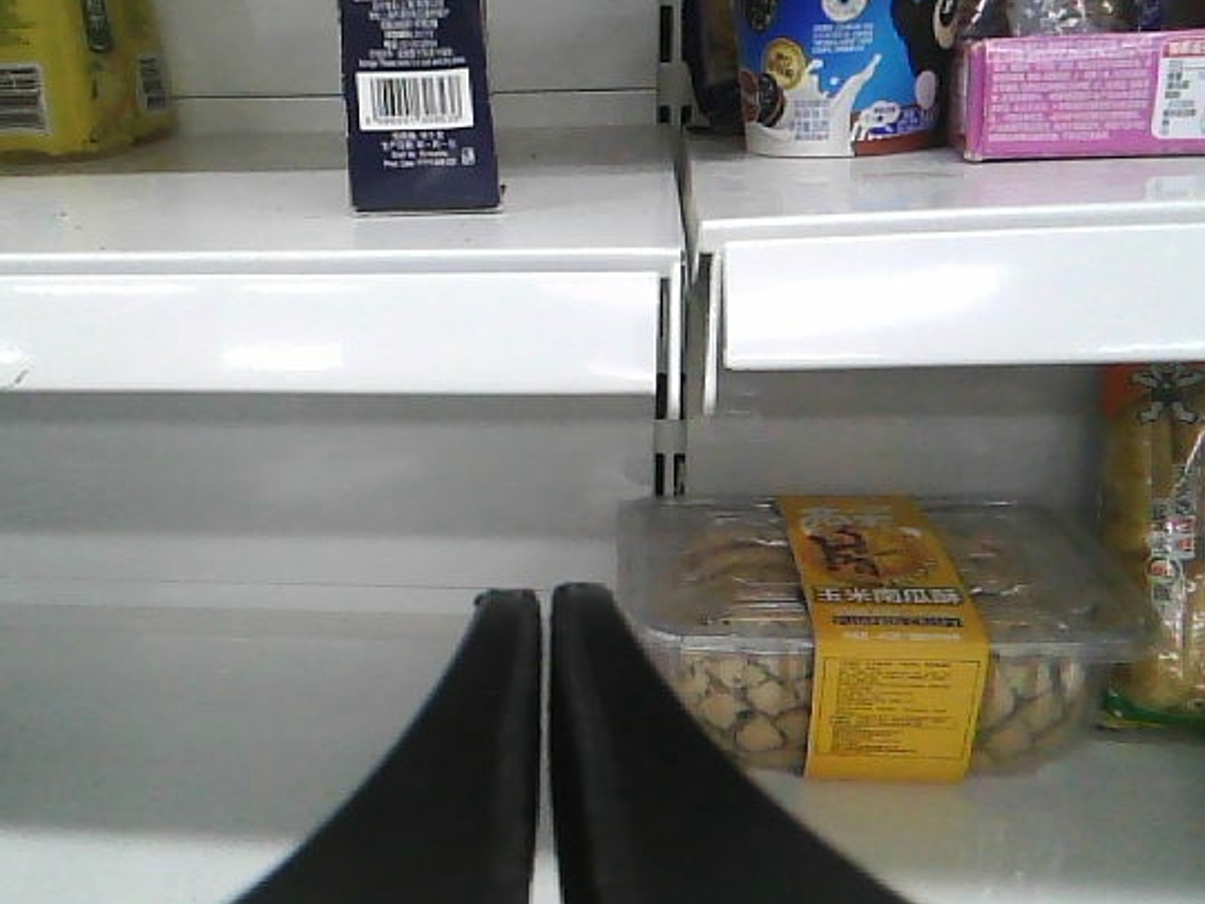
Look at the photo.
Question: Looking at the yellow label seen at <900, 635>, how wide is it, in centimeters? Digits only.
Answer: 7.2

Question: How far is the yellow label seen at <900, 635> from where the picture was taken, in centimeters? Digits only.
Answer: 47.5

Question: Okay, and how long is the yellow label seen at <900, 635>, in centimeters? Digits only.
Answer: 14.9

